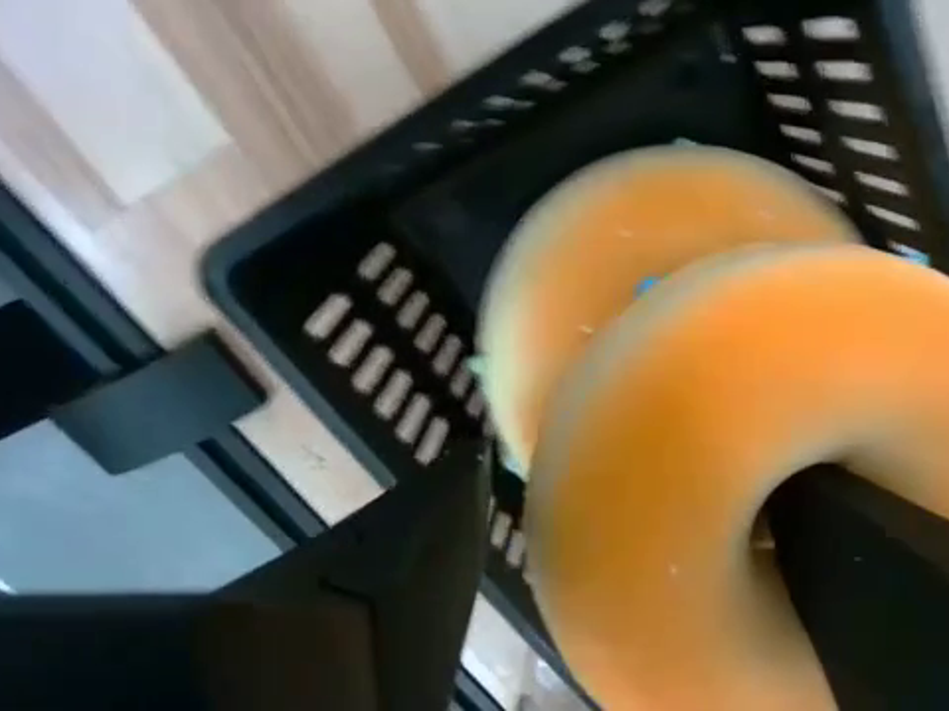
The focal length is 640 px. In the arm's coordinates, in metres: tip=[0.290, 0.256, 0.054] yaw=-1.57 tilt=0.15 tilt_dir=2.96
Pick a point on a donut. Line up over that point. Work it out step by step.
Donut: at (807, 435)
Going straight down, the gripper lands at: (631, 468)
Error right in the image ~ 0.021 m
Error up in the image ~ 0.019 m
Image right, in the arm's axes = (cos(yaw), sin(yaw)) = (cos(-1.57), sin(-1.57)) = (0.001, -1.000)
Image up, in the arm's axes = (-sin(yaw), cos(yaw)) = (1.000, 0.001)
Move = error right * image right + error up * image up = 0.021 * (0.001, -1.000) + 0.019 * (1.000, 0.001) = (0.019, -0.021) m
New position = tip + move = (0.290, 0.256) + (0.019, -0.021) = (0.309, 0.235) m
Length of the move = sqrt(0.019**2 + (-0.021)**2) = 0.028 m
Already lined up (within 0.02 m)? 0.028 >= 0.02, so no
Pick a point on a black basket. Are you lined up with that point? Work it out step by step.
Black basket: at (311, 297)
Going straight down, the gripper lands at: (631, 468)
Error right in the image ~ -0.059 m
Error up in the image ~ 0.022 m
Image right, in the arm's axes = (cos(yaw), sin(yaw)) = (cos(-1.57), sin(-1.57)) = (0.001, -1.000)
Image up, in the arm's axes = (-sin(yaw), cos(yaw)) = (1.000, 0.001)
Move = error right * image right + error up * image up = -0.059 * (0.001, -1.000) + 0.022 * (1.000, 0.001) = (0.022, 0.059) m
New position = tip + move = (0.290, 0.256) + (0.022, 0.059) = (0.312, 0.315) m
Length of the move = sqrt(0.022**2 + 0.059**2) = 0.063 m
Lined up (within 0.02 m)? 0.063 >= 0.02, so no
